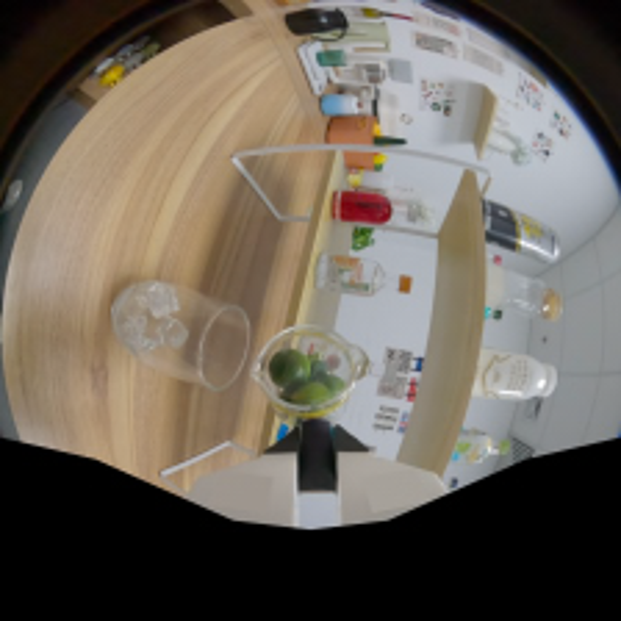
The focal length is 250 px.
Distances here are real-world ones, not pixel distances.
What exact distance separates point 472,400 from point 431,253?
4.531 ft

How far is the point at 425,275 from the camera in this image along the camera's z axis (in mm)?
1950

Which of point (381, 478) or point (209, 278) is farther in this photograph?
point (209, 278)

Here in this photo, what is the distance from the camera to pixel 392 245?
6.771 ft

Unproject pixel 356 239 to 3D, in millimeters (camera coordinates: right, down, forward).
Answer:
(280, -445, 1425)

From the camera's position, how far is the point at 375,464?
0.08m

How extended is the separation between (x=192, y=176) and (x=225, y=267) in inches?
5.93

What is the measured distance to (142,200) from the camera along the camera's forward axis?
0.18m

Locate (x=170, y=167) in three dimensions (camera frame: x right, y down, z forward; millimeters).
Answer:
(-154, -159, 196)

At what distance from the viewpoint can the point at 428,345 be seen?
349 mm

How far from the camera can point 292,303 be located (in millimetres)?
221

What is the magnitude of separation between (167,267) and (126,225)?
77 mm

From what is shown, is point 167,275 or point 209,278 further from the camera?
point 209,278

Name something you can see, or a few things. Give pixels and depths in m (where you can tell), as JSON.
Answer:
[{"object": "orange container", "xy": [350, 131], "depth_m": 0.581}, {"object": "wooden table", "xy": [153, 209], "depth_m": 0.197}, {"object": "red bottle", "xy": [364, 209], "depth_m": 0.247}, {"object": "small clear glass bowl", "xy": [311, 370]}, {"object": "glass jar", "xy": [517, 378]}]

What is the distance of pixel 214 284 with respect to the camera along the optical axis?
1.081 ft

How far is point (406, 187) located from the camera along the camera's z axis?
1239 mm

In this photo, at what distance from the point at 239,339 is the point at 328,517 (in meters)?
2.60

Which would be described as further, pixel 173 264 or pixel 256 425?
pixel 256 425
